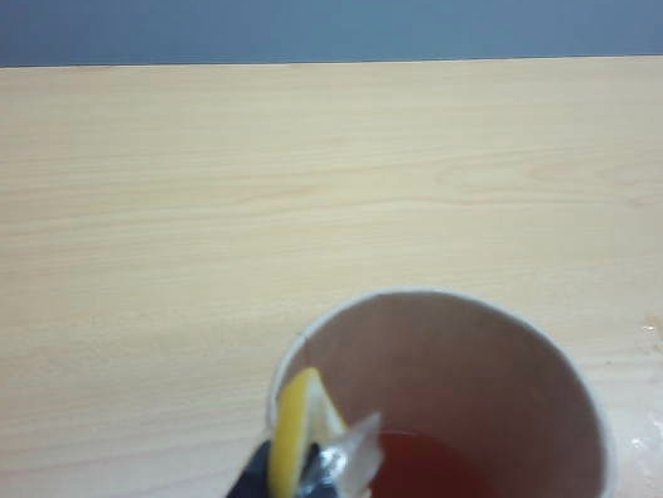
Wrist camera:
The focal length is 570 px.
(1) whether pixel column 154, row 87 is farther from the viewer than the off-white paper cup at column 559, row 401
(yes/no)
Solution: yes
(2) whether pixel column 153, row 497 is farther from the viewer than pixel column 206, row 303
(yes/no)
Solution: no
(3) whether pixel column 608, row 367 is farther from the viewer than pixel column 401, row 196
(yes/no)
Solution: no
(4) whether pixel column 187, row 489 is farther from the viewer than pixel column 158, row 330
(yes/no)
Solution: no
(5) Calculate the distance from pixel column 153, row 497 to the off-white paper cup at column 559, row 401. (in centimetres)
Solution: 14.2 centimetres
(6) Measure pixel column 187, row 489 to pixel column 608, row 367, straight line. (in centimetres)
Solution: 18.7 centimetres
